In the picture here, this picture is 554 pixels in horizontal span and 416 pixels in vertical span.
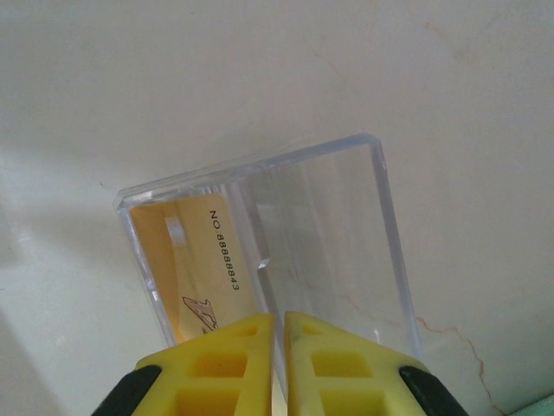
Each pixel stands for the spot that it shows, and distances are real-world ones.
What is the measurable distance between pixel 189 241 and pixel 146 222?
2.0 centimetres

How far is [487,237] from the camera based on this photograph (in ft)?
0.495

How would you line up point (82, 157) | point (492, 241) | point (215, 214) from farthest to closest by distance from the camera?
point (492, 241) > point (82, 157) > point (215, 214)

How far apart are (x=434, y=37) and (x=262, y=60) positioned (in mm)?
70

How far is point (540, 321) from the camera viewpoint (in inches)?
6.32

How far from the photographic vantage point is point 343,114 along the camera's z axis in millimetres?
136

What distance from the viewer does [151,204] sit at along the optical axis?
12.3 centimetres

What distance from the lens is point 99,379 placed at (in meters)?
0.143

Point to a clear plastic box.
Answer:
[386, 234]

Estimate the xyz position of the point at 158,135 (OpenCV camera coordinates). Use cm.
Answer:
(-4.5, -2.8, 13.0)

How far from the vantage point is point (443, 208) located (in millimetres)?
147

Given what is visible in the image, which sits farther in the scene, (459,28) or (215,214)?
(459,28)

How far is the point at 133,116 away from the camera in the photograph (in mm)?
128

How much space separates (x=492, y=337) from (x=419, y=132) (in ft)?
0.341

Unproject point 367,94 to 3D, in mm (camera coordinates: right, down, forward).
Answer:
(37, -45, 136)

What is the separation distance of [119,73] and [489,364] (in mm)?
207

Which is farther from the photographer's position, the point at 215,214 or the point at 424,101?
the point at 424,101

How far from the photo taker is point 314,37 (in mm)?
130

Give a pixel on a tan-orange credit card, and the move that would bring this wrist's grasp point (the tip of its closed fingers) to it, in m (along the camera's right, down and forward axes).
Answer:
(186, 260), offset (-0.033, -0.015, 0.025)
